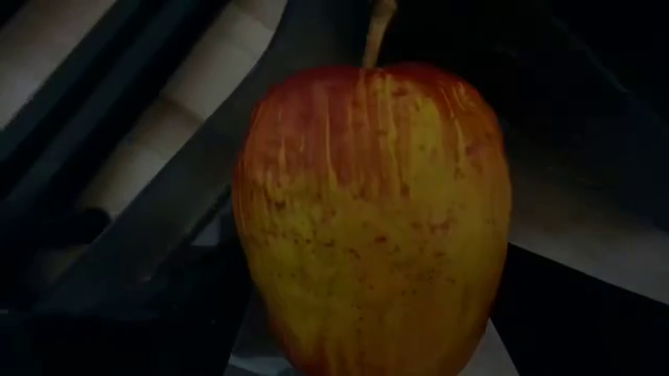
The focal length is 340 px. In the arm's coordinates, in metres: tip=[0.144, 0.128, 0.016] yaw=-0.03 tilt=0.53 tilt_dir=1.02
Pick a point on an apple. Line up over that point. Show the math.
Apple: at (372, 213)
Where the gripper would land: (368, 249)
Gap right in the picture ≈ -0.014 m
Gap up in the picture ≈ 0.011 m
Picture right, in the arm's axes = (cos(yaw), sin(yaw)) = (cos(-0.03), sin(-0.03)) = (1.000, -0.030)
Picture up, in the arm's axes = (-sin(yaw), cos(yaw)) = (0.030, 1.000)
Move = gap right × picture right + gap up × picture up = -0.014 × (1.000, -0.030) + 0.011 × (0.030, 1.000) = (-0.014, 0.011) m
New position = tip + move = (0.144, 0.128) + (-0.014, 0.011) = (0.130, 0.139) m
Length of the move = √((-0.014)² + 0.011²) = 0.018 m
Lined up to begin with (within 0.02 m)? 0.018 < 0.02, so yes
